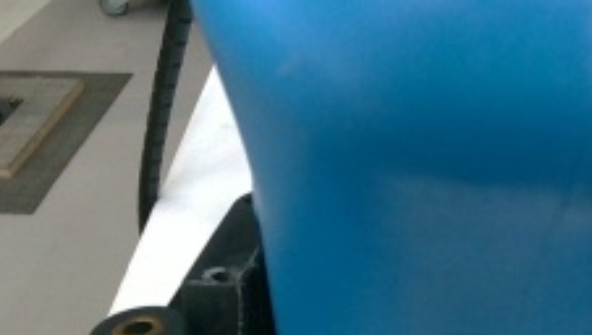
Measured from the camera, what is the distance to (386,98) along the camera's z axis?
0.132 ft

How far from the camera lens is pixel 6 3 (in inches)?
94.19

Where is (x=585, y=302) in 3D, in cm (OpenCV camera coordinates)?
(2.7, 1.2, 4.9)

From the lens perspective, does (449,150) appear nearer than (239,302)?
Yes

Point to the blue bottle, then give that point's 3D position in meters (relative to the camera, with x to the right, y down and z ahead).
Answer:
[514,184], at (0.017, 0.001, 0.042)

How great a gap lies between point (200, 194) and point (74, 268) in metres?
1.01

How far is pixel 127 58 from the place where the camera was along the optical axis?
1946mm

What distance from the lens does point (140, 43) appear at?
2032mm

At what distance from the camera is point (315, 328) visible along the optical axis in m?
0.06

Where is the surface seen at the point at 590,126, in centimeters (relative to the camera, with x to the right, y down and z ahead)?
(2.1, -0.3, 3.8)

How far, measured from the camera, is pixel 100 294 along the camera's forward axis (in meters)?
1.17

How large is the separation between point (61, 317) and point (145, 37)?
1.19 metres

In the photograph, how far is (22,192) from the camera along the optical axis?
1443 mm

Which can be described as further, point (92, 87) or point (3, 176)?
point (92, 87)

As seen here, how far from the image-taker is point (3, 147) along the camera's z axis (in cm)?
157.7

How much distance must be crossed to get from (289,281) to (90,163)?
153.9cm

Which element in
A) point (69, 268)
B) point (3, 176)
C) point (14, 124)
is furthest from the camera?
point (14, 124)

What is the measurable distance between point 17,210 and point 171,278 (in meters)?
1.25
